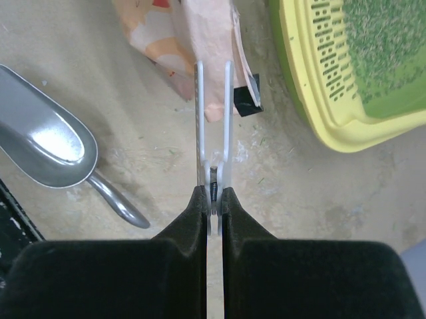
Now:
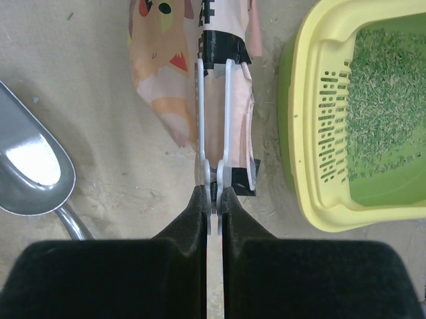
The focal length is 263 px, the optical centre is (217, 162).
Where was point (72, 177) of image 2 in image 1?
[94, 149]
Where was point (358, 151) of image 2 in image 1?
[368, 70]
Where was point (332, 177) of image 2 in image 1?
[341, 94]
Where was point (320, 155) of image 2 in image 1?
[324, 73]
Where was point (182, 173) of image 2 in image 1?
[194, 127]
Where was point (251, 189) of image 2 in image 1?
[257, 105]
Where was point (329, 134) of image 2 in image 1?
[329, 50]
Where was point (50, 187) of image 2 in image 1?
[78, 161]
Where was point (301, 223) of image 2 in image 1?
[321, 154]
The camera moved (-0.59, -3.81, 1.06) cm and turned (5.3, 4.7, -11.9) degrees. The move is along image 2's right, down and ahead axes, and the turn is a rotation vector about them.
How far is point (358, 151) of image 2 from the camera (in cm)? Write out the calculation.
Same point in image 1: (368, 70)
Lens distortion: small
Corrected for the turn = (368, 70) rotated by (-5.3, -4.7, 11.9) degrees = (350, 128)
Shift in y = 128 - 151 = -23 px
Pixels from centre = 128 - 162 = -34 px
Depth = (focal length · move down - pixels from centre · move ahead) / shift = (263 · (-3.81) - (-34) · 1.06) / (-23) = (-1002.03 - (-36.04)) / (-23) = -965.99 / (-23) = 42.0 cm
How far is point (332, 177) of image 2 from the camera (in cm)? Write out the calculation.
Same point in image 1: (341, 94)
Lens distortion: small
Corrected for the turn = (341, 94) rotated by (-5.3, -4.7, 11.9) degrees = (322, 144)
Shift in y = 144 - 177 = -33 px
Pixels from centre = 144 - 162 = -18 px
Depth = (focal length · move down - pixels from centre · move ahead) / shift = (263 · (-3.81) - (-18) · 1.06) / (-33) = (-1002.03 - (-19.08)) / (-33) = -982.95 / (-33) = 29.8 cm
